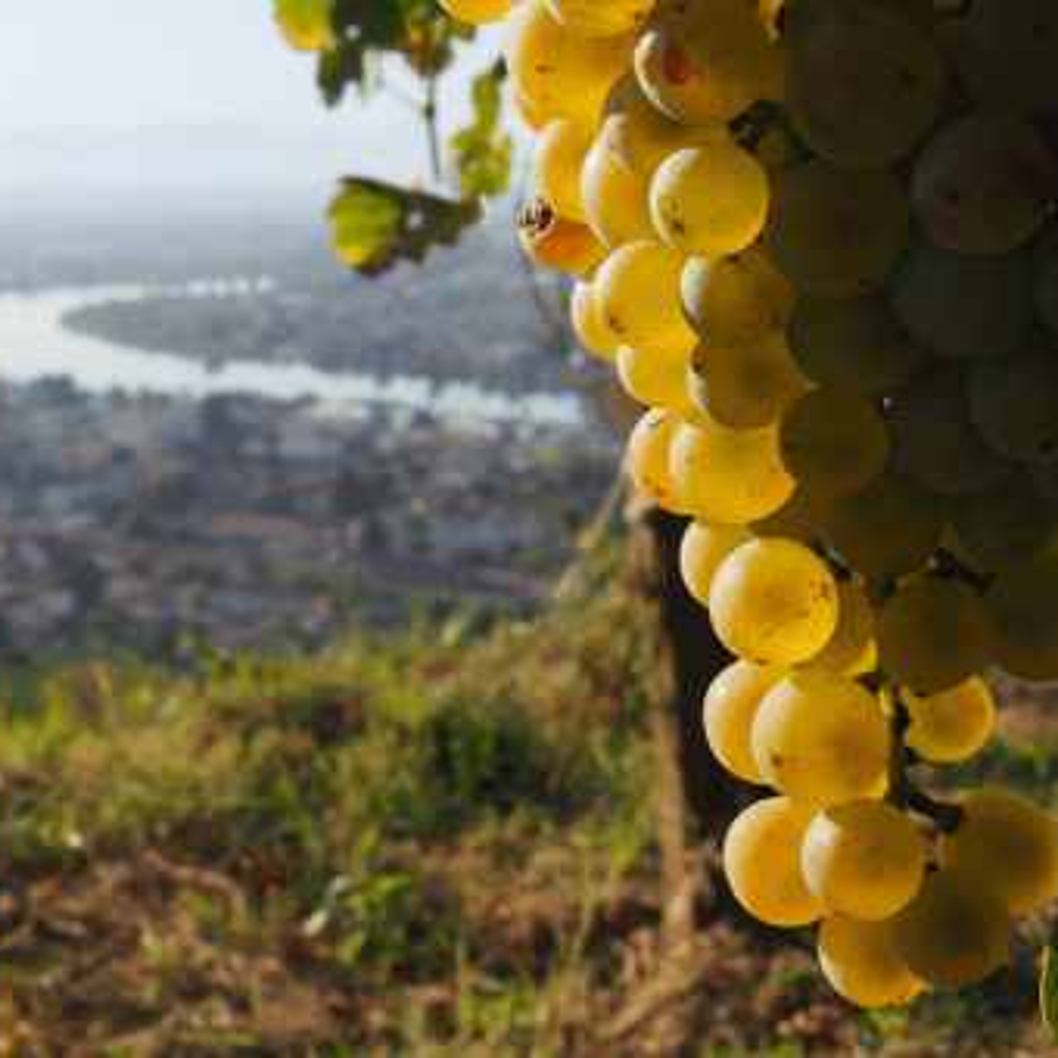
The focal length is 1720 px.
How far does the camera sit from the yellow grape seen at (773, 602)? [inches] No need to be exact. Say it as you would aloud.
Eight inches.
